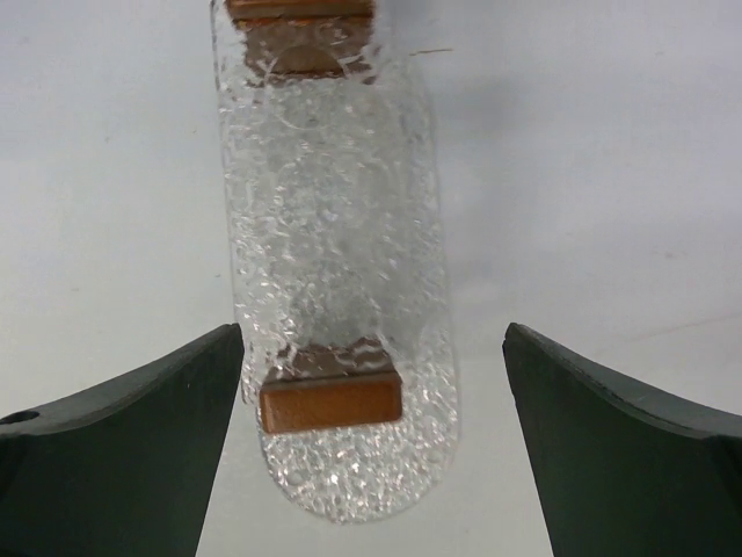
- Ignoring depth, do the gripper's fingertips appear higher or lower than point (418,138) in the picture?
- Lower
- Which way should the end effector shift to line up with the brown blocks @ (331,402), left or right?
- Left
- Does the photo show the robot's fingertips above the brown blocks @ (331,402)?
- Yes
